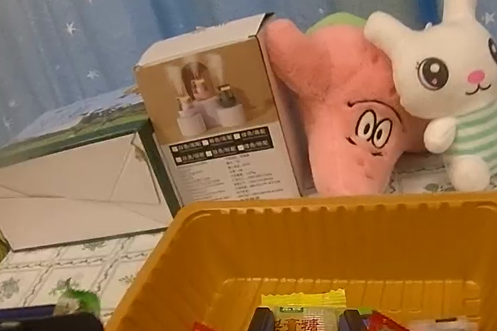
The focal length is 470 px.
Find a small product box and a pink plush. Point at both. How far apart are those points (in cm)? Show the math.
Small product box: pixel (225, 124), depth ~ 44.9 cm
Pink plush: pixel (357, 127), depth ~ 44.3 cm
Offset in the image plane ~ 12.8 cm
Depth offset = 44.9 - 44.3 = 0.6 cm
Straight-line distance = sqrt(offset in the image plane**2 + depth offset**2) = sqrt(12.8**2 + 0.6**2) = 12.8 cm
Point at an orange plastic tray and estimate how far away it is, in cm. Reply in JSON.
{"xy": [424, 254], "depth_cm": 33.5}
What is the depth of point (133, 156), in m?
0.451
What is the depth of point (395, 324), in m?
0.267
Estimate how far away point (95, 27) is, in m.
0.747
